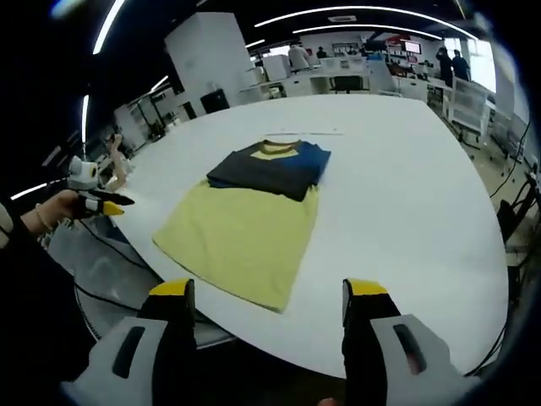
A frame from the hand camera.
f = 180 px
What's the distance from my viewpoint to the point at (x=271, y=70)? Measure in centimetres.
207.6cm
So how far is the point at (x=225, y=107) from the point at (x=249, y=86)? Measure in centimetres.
56.4cm
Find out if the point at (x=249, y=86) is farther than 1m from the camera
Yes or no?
yes
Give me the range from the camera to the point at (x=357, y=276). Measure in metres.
0.211m
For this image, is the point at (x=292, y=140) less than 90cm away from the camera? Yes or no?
yes
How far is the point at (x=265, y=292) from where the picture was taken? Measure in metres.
0.235m
